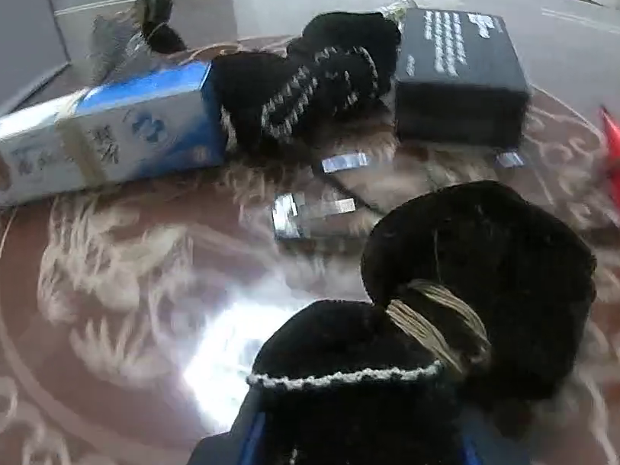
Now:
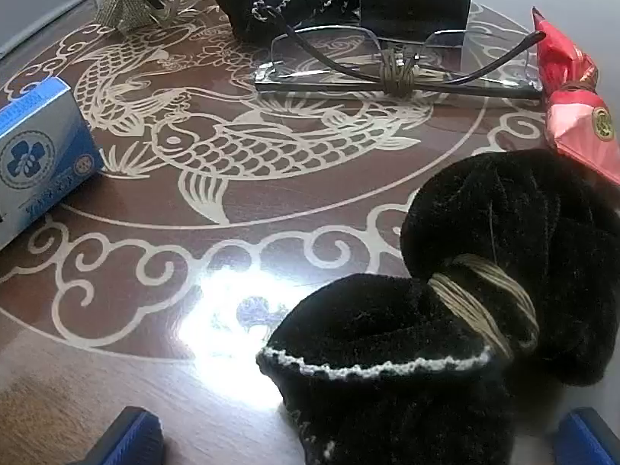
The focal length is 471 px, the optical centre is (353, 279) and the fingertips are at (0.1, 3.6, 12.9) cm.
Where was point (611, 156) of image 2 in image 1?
out of view
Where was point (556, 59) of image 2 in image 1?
out of view
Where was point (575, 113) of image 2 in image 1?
out of view
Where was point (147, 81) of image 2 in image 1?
[136, 211]
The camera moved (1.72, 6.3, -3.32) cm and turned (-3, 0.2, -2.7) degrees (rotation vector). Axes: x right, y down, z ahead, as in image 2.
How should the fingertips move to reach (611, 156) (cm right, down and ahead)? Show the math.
In image 1: out of view, so can't triangulate
Depth by eye ≈ 16.1 cm
Right of the camera ≈ 10.2 cm
Down from the camera ≈ -4.8 cm
Offset = (right, down, depth) - fingertips = (10.2, -4.8, 16.1) - (0.1, 3.6, 12.9) = (10.1, -8.4, 3.2) cm
Would the fingertips close on that exact spot? no
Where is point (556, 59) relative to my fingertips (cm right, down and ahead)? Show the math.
In image 1: out of view, so can't triangulate
Depth by eye ≈ 19.3 cm
Right of the camera ≈ 9.7 cm
Down from the camera ≈ -10.6 cm
Offset = (right, down, depth) - fingertips = (9.7, -10.6, 19.3) - (0.1, 3.6, 12.9) = (9.6, -14.2, 6.4) cm
Would the fingertips close on that exact spot? no
